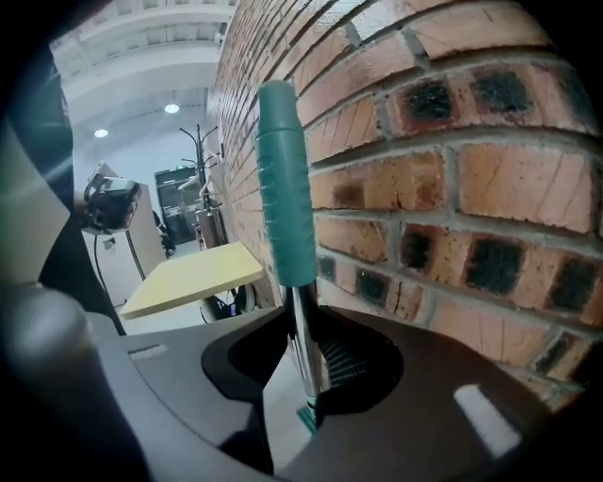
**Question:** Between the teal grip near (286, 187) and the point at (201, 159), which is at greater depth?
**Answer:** The point at (201, 159) lies farther out.

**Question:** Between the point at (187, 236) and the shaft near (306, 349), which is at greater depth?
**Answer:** The point at (187, 236) lies farther out.

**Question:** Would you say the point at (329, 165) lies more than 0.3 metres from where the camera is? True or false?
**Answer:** false

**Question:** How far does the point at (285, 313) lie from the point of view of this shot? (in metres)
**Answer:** About 0.097 metres from the camera.

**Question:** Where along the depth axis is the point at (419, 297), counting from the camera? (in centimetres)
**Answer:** That's 10.8 centimetres.

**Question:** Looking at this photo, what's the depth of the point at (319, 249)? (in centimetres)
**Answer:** 22.7 centimetres or so.

